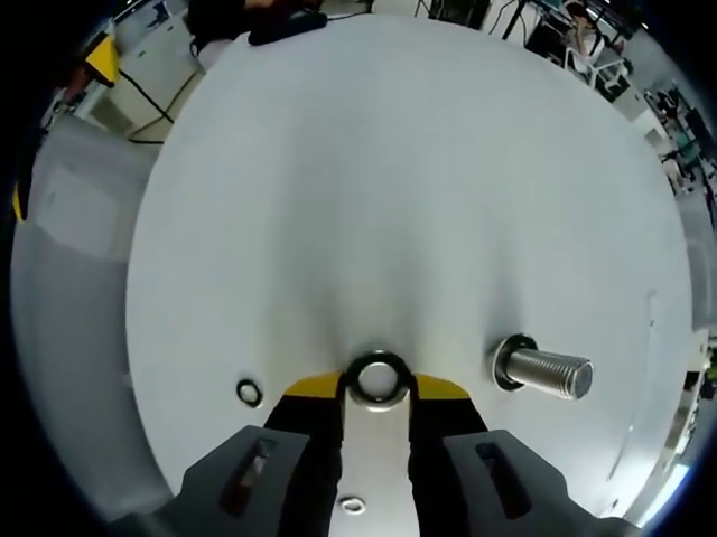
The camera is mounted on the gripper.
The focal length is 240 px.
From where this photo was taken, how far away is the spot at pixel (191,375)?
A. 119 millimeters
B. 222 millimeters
A
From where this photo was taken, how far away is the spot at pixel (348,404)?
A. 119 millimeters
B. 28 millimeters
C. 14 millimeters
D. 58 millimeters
A
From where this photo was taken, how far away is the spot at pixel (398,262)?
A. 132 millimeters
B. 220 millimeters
A
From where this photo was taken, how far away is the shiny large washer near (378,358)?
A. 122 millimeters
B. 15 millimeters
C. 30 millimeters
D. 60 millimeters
A
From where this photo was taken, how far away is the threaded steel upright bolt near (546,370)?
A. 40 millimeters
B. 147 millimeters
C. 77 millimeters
C
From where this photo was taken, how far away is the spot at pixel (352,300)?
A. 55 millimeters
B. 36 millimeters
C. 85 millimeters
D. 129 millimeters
D
